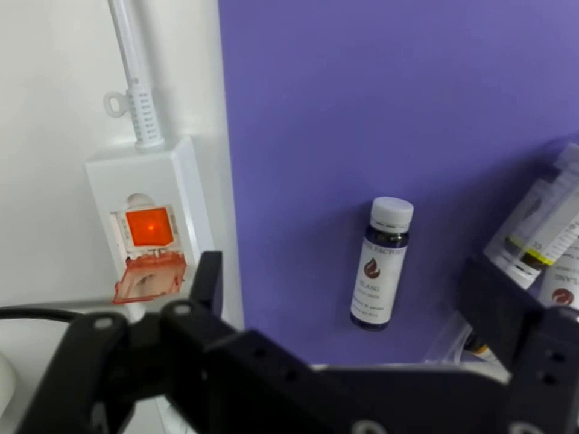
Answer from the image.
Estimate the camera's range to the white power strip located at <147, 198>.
8.6 inches

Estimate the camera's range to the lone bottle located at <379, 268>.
9.9 inches

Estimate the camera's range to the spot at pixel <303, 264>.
10.9 inches

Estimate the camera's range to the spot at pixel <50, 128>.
9.4 inches

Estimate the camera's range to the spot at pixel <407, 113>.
9.5 inches

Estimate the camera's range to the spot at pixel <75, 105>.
9.3 inches

